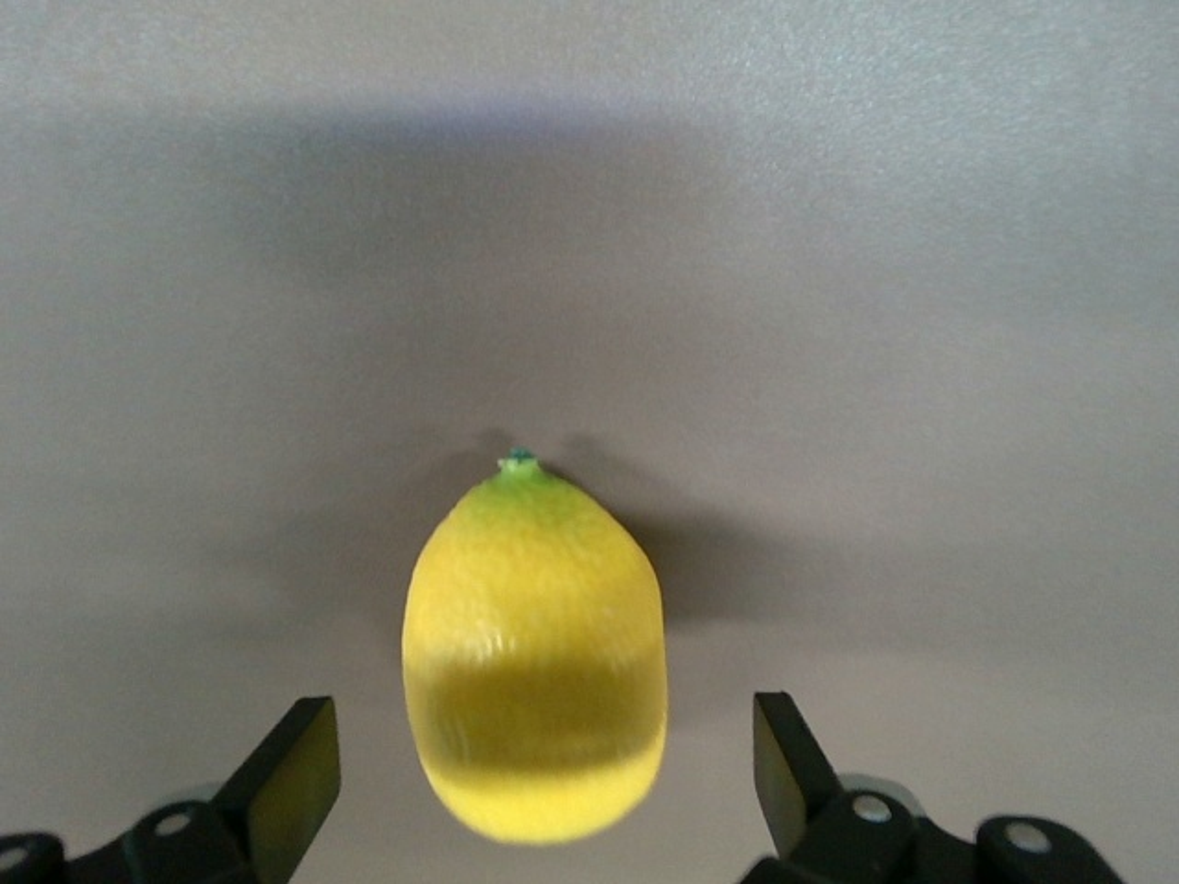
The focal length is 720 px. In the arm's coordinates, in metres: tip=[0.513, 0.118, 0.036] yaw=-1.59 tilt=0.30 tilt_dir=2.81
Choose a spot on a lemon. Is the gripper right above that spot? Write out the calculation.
Lemon: pixel (535, 654)
Spot straight below the gripper: (547, 704)
Offset right in the image ≈ 0.001 m
Offset up in the image ≈ 0.023 m
Image right, in the arm's axes = (cos(yaw), sin(yaw)) = (cos(-1.59), sin(-1.59)) = (-0.019, -1.000)
Image up, in the arm's axes = (-sin(yaw), cos(yaw)) = (1.000, -0.019)
Move = offset right × image right + offset up × image up = 0.001 × (-0.019, -1.000) + 0.023 × (1.000, -0.019) = (0.023, -0.001) m
Goal = tip + move = (0.513, 0.118) + (0.023, -0.001) = (0.536, 0.117) m
Distance to move = √(0.023² + (-0.001)²) = 0.023 m
Lined up (within 0.02 m)? 0.023 ≥ 0.02, so no
